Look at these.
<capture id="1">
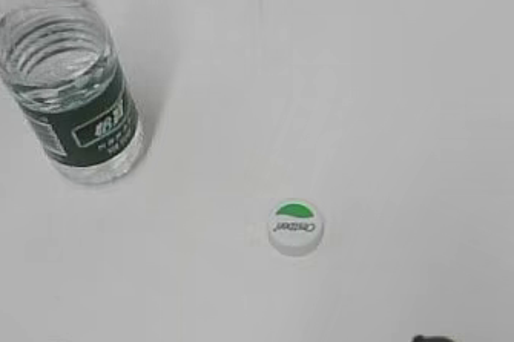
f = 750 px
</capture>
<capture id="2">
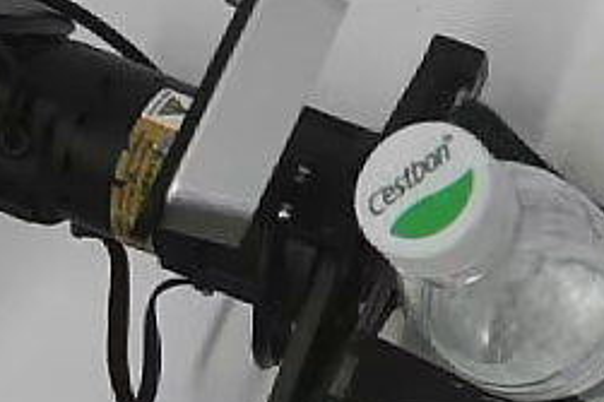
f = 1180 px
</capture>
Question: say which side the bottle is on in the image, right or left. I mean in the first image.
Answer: left

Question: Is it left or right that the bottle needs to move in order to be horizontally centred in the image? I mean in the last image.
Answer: left

